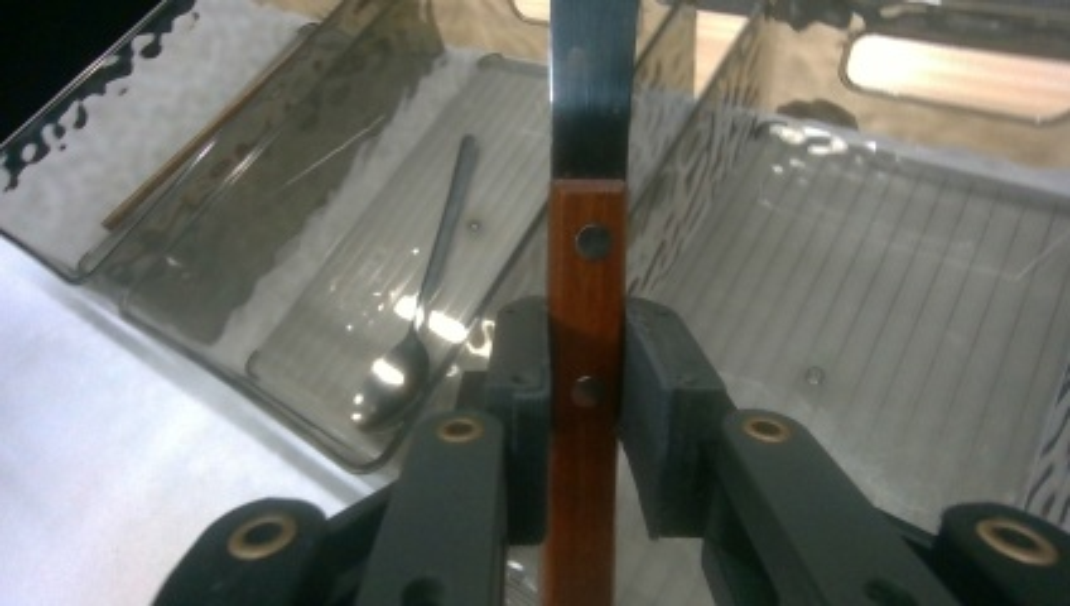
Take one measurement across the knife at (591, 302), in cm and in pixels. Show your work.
Actual size ≈ 1.2 cm
Endpoints: (548, 302), (621, 303)
Apparent size = √((621 − 548)² + (303 − 302)²) = 73 px
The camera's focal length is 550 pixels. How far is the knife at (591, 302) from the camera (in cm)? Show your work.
Distance = focal length × actual size ÷ apparent size = 550 × 1.2 ÷ 73 = 9.0 cm
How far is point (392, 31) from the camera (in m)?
0.33
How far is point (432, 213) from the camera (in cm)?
31.5
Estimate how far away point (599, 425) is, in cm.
9.1
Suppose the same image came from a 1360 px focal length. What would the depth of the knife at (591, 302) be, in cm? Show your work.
Distance = focal length × actual size ÷ apparent size = 1360 × 1.2 ÷ 73 = 22.4 cm
